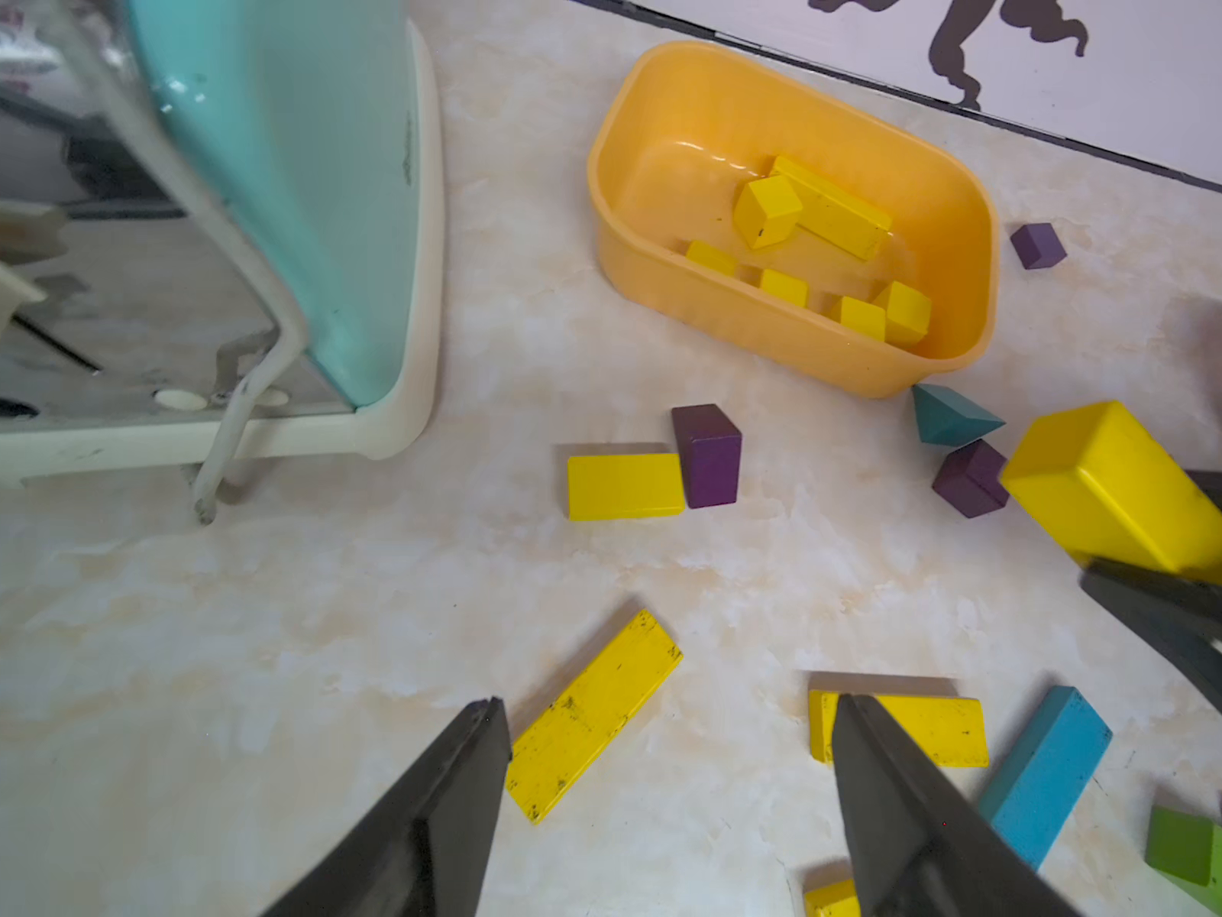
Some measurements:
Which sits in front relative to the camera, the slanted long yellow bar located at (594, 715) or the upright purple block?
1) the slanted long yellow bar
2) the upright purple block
1
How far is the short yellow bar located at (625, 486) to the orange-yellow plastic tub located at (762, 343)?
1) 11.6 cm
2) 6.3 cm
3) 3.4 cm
1
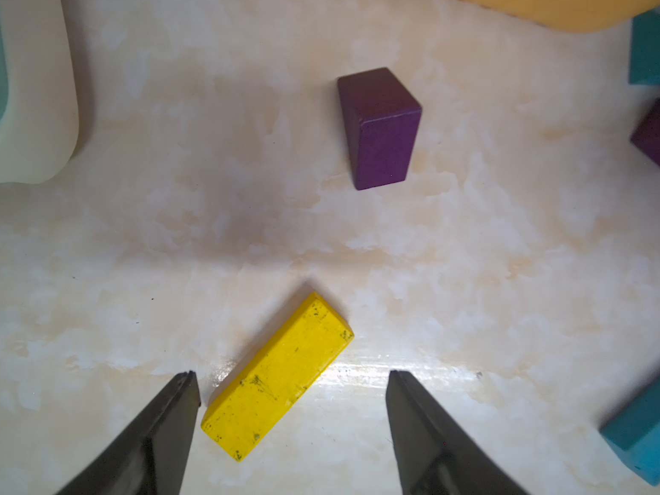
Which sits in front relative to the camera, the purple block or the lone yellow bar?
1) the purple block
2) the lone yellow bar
1
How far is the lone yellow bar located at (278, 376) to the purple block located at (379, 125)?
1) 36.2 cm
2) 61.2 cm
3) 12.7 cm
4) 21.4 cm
3
